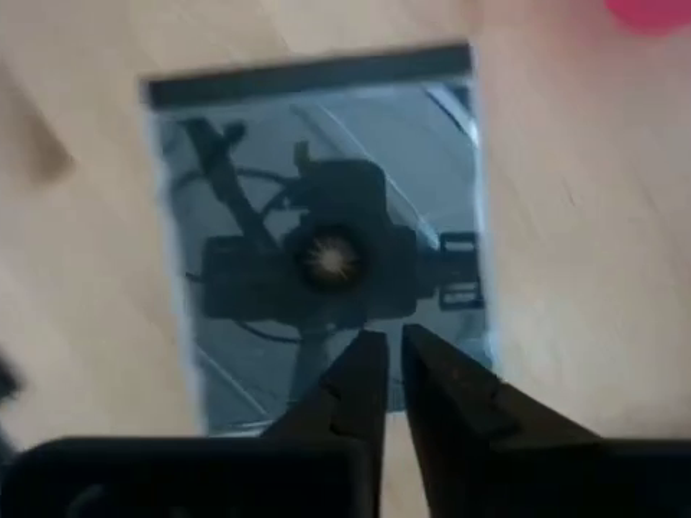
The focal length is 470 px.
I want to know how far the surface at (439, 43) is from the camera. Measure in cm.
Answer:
18.8 centimeters
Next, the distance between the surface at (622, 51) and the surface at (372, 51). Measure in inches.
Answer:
4.1 inches
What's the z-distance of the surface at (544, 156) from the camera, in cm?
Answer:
19.5 centimeters
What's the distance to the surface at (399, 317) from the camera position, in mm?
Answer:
199 millimeters
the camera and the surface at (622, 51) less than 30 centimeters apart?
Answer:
yes
